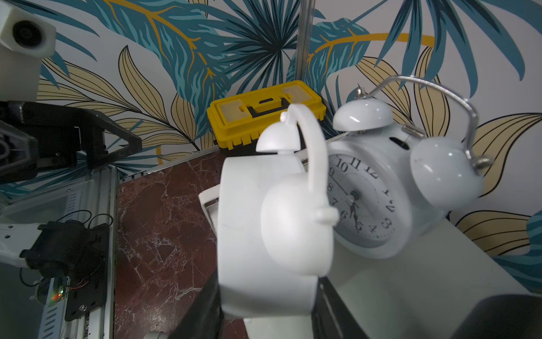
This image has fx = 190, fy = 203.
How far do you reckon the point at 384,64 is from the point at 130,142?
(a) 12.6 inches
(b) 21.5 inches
b

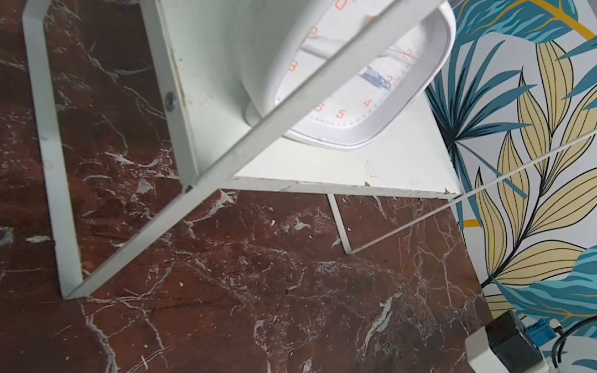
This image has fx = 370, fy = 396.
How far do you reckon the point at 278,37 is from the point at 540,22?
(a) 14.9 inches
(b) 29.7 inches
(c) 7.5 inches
b

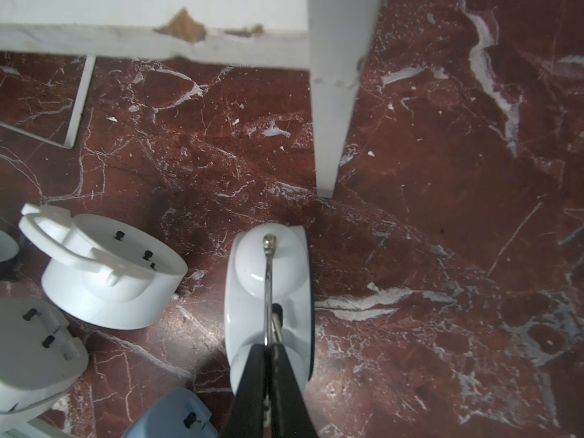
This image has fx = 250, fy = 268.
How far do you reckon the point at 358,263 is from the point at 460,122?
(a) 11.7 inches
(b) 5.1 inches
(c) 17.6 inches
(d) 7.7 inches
b

